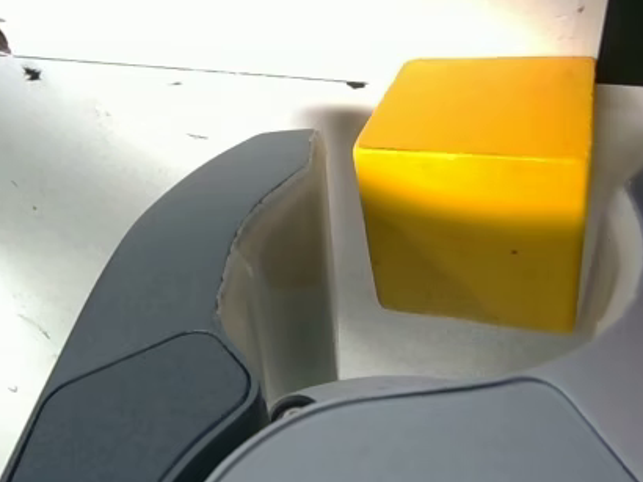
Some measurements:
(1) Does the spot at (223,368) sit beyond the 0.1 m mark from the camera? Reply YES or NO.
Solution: NO
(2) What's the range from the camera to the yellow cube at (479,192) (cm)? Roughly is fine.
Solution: About 10 cm from the camera.
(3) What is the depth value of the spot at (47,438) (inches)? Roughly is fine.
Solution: It's about 3 in away.
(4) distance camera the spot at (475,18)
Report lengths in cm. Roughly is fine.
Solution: It's roughly 13 cm from the lens.
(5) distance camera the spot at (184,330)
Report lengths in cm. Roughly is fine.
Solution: It's roughly 8 cm from the lens.
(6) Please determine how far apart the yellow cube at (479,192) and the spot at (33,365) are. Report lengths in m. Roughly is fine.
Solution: Best guess: 0.27 m.
